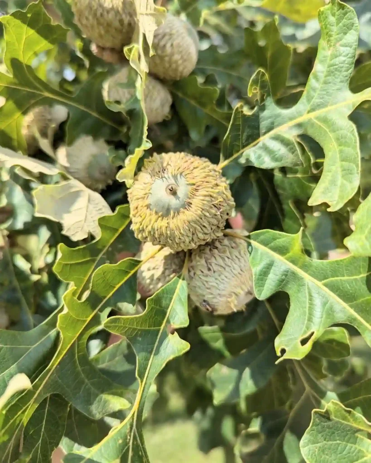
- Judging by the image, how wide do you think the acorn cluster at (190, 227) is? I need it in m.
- 0.036 meters
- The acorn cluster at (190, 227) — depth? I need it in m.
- 0.216 meters
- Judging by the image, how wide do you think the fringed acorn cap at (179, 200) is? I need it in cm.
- 3.5 centimeters
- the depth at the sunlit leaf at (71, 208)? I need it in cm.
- 24.2 centimeters
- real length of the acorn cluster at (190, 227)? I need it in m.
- 0.061 meters
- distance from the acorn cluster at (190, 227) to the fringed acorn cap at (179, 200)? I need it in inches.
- 0.4 inches
